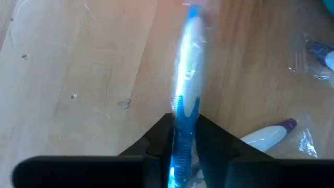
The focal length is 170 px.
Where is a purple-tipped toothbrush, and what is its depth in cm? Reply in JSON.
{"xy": [271, 132], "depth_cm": 10.1}
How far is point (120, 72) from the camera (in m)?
0.102
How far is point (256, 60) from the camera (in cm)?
10.6
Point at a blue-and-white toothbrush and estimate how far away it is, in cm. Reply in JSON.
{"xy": [188, 62], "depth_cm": 9.3}
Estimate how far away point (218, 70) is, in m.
0.105
